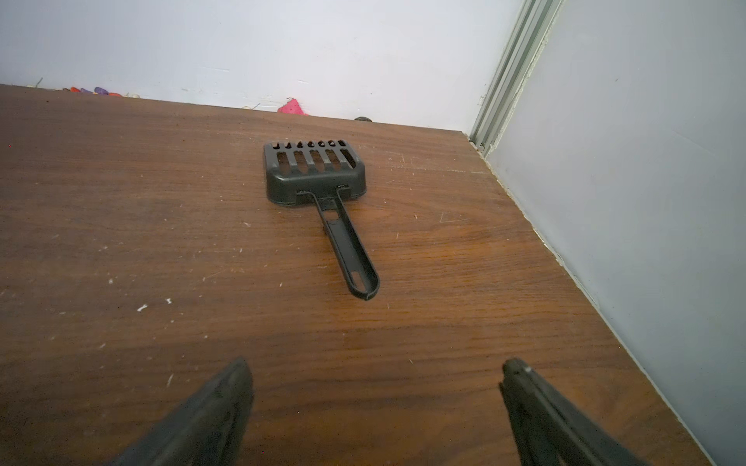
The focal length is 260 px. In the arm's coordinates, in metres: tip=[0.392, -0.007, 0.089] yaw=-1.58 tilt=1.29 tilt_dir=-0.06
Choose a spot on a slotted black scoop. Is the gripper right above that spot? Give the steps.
Slotted black scoop: at (315, 173)
Spot straight below the gripper: (353, 430)
Offset right in the picture: about -0.052 m
Offset up in the picture: about 0.178 m
Picture right, in the arm's axes = (cos(yaw), sin(yaw)) = (cos(-1.58), sin(-1.58)) = (-0.009, -1.000)
Picture up, in the arm's axes = (-sin(yaw), cos(yaw)) = (1.000, -0.009)
Move = offset right * picture right + offset up * picture up = -0.052 * (-0.009, -1.000) + 0.178 * (1.000, -0.009) = (0.178, 0.050) m
New position = tip + move = (0.392, -0.007) + (0.178, 0.050) = (0.570, 0.043) m
Length of the move = sqrt(0.178^2 + 0.050^2) = 0.185 m
Lined up (within 0.02 m)? 0.185 >= 0.02, so no
